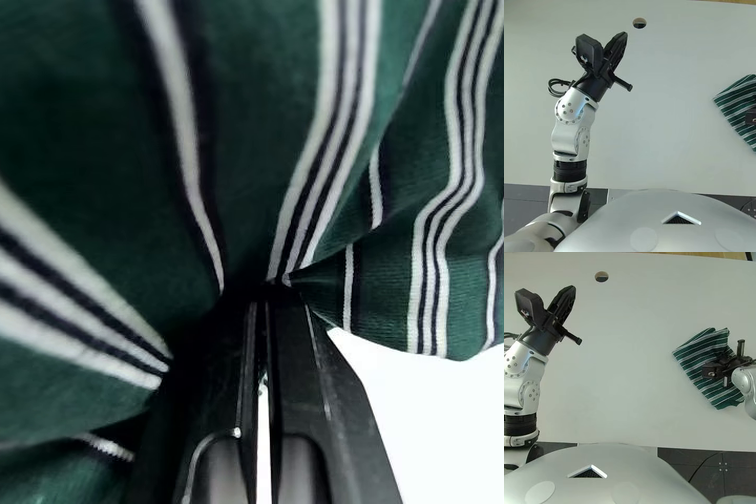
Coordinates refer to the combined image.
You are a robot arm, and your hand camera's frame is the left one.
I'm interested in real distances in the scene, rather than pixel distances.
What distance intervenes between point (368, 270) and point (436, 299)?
21 millimetres

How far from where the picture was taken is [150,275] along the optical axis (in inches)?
2.45

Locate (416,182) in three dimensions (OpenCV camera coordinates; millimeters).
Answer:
(40, -17, 77)

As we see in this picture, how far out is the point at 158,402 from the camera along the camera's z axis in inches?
2.38

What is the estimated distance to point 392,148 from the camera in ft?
0.25

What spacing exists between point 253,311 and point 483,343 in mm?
72

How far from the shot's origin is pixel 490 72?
0.07 metres

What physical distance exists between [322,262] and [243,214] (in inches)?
1.29

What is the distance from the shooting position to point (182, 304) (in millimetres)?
69

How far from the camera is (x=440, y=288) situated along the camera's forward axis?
3.34 inches

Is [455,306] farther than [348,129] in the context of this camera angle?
Yes

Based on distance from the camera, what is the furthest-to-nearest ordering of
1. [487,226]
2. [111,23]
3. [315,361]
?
[487,226] > [315,361] > [111,23]

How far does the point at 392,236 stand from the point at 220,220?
0.154ft

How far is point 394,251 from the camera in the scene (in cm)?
8.3

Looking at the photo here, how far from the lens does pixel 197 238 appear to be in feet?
0.21

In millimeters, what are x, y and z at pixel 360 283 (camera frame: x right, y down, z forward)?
(30, 9, 87)

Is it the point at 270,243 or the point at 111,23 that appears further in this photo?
the point at 270,243
